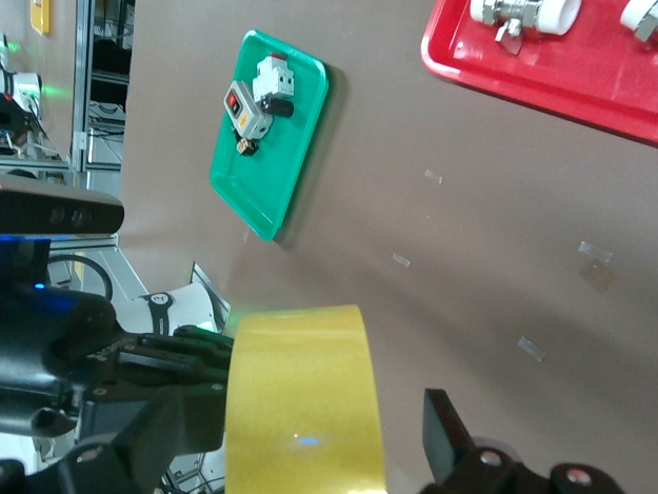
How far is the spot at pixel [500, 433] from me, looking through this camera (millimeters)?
~501 millimeters.

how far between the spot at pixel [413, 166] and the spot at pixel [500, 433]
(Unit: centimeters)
~36.3 centimeters.

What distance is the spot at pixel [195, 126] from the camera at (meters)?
~1.004 meters.

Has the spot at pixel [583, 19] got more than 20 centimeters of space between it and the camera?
Yep.

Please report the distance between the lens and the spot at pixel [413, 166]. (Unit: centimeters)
~56.3 centimeters.

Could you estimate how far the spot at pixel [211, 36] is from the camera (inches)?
~36.1 inches.

